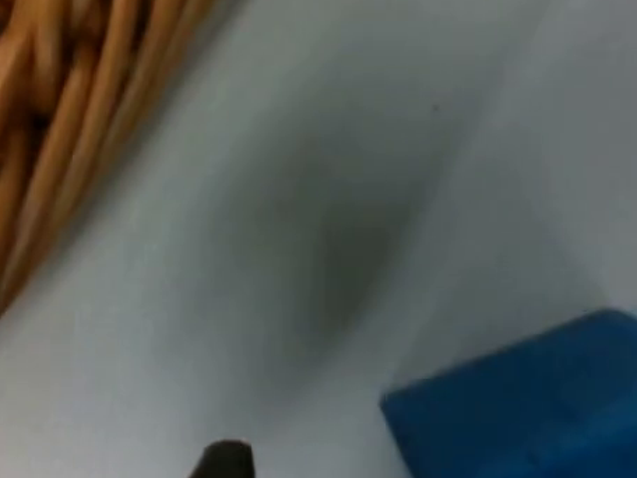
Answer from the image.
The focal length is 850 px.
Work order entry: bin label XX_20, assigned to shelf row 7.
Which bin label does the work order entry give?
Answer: XX_20
How far back from the lens is the surface at (435, 273) (centimeters)?
Answer: Roughly 17.3 centimetres.
camera to the blue block @ (581, 447) distance pls
Give it in centimeters.
Answer: Roughly 12.3 centimetres.
the depth at the surface at (463, 456) (centimeters)?
Answer: Roughly 12.9 centimetres.
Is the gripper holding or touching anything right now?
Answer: No, nothing can be seen held or touched by the gripper.
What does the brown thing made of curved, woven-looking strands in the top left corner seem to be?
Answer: Part of a wicker basket
Say the depth of the surface at (159, 168). Give it in centimeters.
Answer: Roughly 16.9 centimetres.
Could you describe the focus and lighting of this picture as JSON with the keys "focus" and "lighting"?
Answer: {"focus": "blurry", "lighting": "dim, with soft shadows"}
